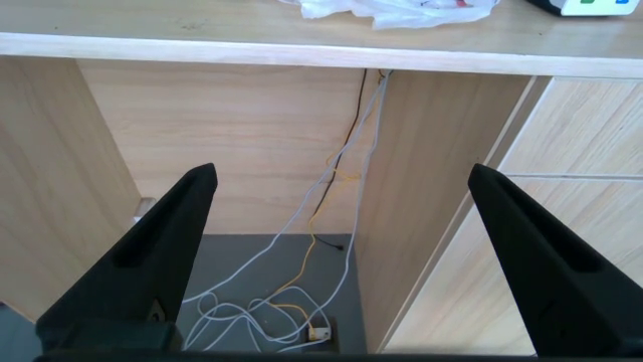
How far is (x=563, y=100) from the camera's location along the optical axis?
34.7 centimetres

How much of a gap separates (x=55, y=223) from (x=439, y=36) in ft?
2.76

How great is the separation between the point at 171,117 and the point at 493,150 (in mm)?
799

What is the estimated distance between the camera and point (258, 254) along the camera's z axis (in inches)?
47.99

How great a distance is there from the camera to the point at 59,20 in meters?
0.30

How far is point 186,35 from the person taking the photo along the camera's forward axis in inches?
11.45

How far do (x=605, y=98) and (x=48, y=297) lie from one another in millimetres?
1030

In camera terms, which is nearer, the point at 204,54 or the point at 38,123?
the point at 204,54

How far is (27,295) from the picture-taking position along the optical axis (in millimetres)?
685

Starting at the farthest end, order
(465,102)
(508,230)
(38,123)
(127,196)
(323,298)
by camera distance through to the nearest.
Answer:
(323,298) > (127,196) > (38,123) > (465,102) > (508,230)

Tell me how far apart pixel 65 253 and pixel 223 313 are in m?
0.50

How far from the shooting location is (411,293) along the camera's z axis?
2.214ft

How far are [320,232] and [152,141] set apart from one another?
0.66 m

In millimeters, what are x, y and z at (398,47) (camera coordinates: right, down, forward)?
(74, -128, 297)

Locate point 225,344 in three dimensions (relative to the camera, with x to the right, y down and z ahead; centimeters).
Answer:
(-28.4, 48.4, 105.3)

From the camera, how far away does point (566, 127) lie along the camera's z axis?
37.8 cm

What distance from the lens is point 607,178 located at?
460mm

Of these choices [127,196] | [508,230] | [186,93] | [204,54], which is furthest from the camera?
[127,196]

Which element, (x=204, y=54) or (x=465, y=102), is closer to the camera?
(x=204, y=54)

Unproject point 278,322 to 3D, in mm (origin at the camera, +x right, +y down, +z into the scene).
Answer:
(-121, 429, 1089)

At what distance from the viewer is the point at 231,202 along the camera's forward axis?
3.800 ft

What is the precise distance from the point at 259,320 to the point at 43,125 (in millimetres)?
785

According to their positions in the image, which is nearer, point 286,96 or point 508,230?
point 508,230
